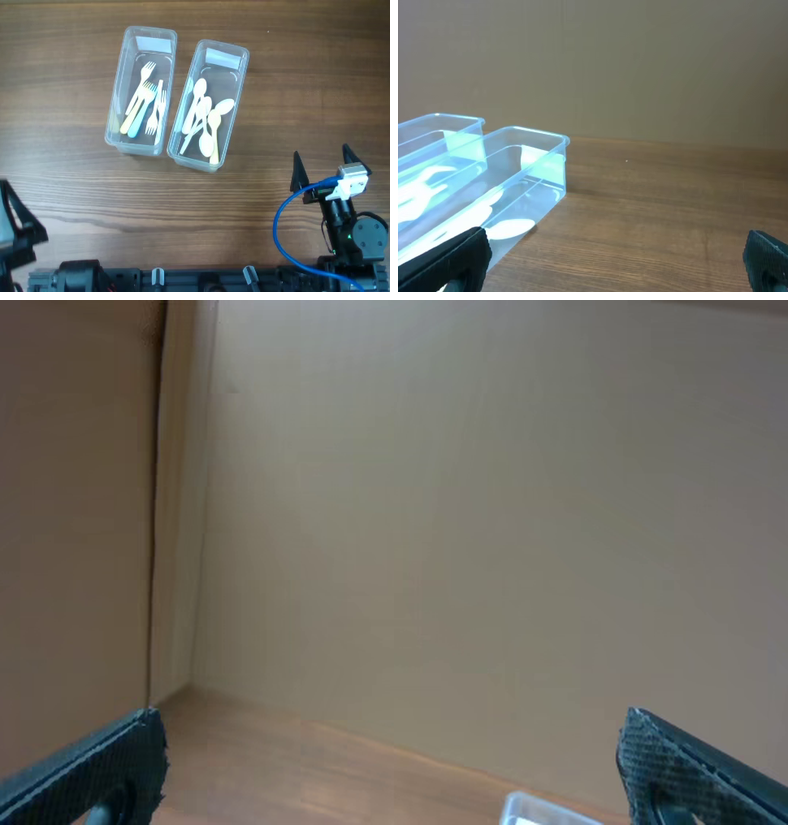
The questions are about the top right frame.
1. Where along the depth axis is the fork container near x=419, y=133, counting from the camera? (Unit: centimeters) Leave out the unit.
51.1
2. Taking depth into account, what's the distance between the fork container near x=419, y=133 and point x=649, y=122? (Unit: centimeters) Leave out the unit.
46.0
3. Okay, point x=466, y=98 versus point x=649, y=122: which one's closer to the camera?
point x=649, y=122
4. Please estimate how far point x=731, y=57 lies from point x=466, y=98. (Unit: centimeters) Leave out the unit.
62.9
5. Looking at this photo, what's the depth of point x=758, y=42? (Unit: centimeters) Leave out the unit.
48.0
